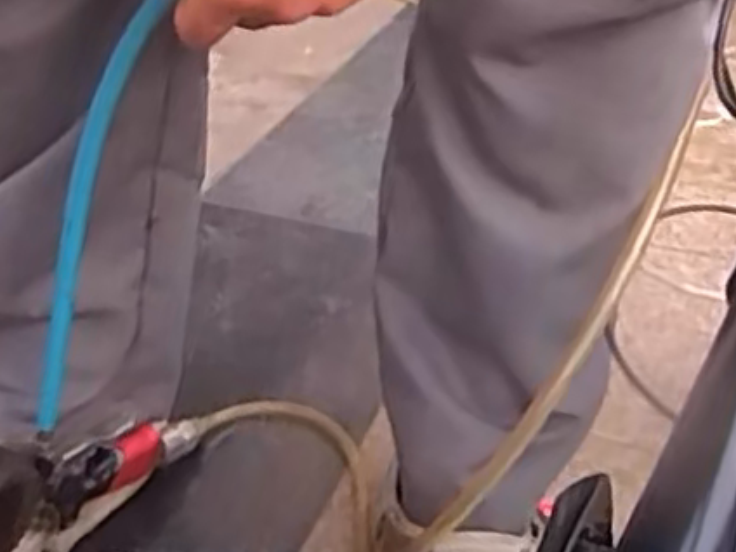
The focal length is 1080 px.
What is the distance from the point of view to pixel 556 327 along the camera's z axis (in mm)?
548

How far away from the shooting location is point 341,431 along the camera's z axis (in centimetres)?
84.0

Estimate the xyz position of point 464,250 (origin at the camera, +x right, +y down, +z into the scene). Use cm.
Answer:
(5.0, -1.3, 57.1)

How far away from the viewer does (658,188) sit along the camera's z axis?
1.740ft

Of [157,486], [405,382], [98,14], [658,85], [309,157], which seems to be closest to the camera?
[658,85]

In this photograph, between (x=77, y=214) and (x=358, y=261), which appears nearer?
(x=77, y=214)

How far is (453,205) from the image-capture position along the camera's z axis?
1.868 feet

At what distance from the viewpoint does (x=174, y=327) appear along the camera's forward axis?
0.727 meters

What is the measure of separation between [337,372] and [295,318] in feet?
0.227

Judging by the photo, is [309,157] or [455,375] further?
[309,157]

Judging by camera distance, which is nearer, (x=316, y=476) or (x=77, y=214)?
(x=77, y=214)

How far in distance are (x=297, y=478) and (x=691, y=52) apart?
0.449 m

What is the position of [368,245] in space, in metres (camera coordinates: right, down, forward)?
(0.001, -0.029, 1.038)

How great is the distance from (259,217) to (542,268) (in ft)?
1.883

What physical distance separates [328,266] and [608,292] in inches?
20.69

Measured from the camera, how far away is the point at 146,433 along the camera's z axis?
728 mm

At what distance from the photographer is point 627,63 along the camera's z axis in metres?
0.492

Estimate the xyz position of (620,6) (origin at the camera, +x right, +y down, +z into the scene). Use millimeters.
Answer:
(106, -113, 454)

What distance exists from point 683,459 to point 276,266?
70.6 cm

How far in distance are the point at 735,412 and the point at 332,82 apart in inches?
45.36

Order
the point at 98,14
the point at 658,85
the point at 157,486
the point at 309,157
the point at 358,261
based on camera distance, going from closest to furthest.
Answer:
the point at 658,85
the point at 98,14
the point at 157,486
the point at 358,261
the point at 309,157

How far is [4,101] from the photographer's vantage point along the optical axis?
1.779 feet

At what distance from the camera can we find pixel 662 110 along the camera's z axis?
0.509 meters
